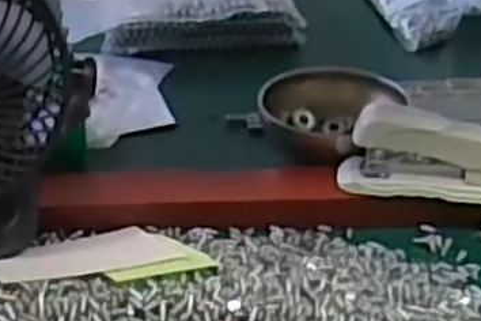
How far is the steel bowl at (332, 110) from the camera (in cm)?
66.9
